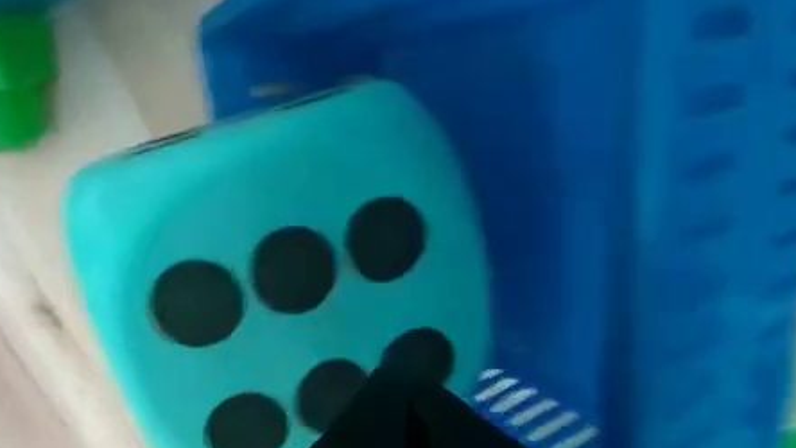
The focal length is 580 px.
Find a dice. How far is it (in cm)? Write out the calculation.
Pixel: (276, 244)
Endpoints: (108, 358), (473, 204)
Size in pixels = √((473 − 108)² + (358 − 204)²) = 396 px
Actual size ≈ 7.6 cm
Distance = focal length × actual size ÷ size in pixels = 580 × 7.6 ÷ 396 = 11.1 cm
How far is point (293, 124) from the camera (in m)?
0.103
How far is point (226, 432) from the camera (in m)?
0.112
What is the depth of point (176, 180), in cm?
9.9
